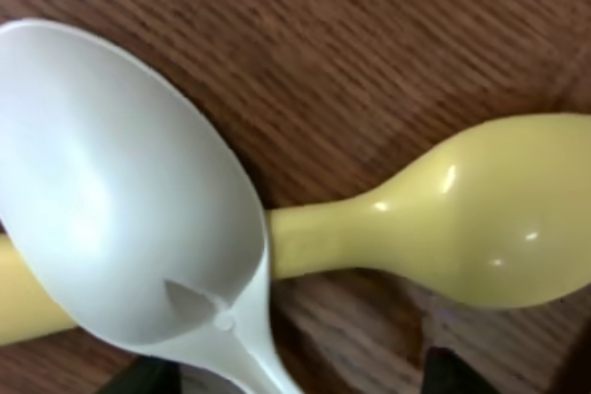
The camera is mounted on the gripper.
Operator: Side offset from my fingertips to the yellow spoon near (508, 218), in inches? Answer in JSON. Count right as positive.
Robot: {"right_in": 1.3}
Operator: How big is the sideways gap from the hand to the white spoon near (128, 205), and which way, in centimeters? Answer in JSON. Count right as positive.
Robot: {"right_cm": -2.5}
